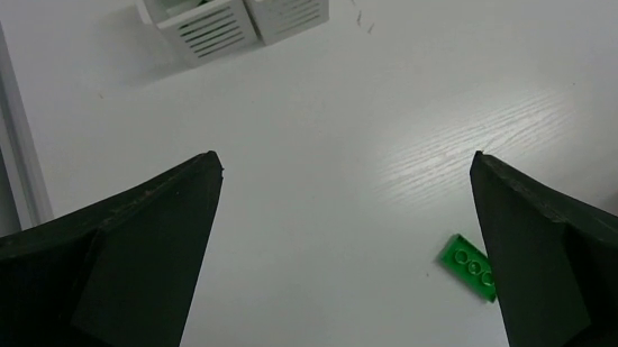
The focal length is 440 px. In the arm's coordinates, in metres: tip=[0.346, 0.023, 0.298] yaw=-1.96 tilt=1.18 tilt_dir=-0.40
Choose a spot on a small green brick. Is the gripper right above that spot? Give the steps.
Small green brick: at (461, 256)
Where the gripper would land: (344, 220)
Gap right in the image ≈ 0.113 m
Gap up in the image ≈ -0.035 m
Image right, in the arm's axes = (cos(yaw), sin(yaw)) = (cos(-1.96), sin(-1.96)) = (-0.379, -0.925)
Image up, in the arm's axes = (-sin(yaw), cos(yaw)) = (0.925, -0.379)
Move = gap right · image right + gap up · image up = 0.113 · (-0.379, -0.925) + (-0.035) · (0.925, -0.379) = (-0.075, -0.091) m
Target = tip + move = (0.346, 0.023) + (-0.075, -0.091) = (0.271, -0.068) m
Length of the move = √((-0.075)² + (-0.091)²) = 0.118 m
Lined up (within 0.02 m)? 0.118 ≥ 0.02, so no
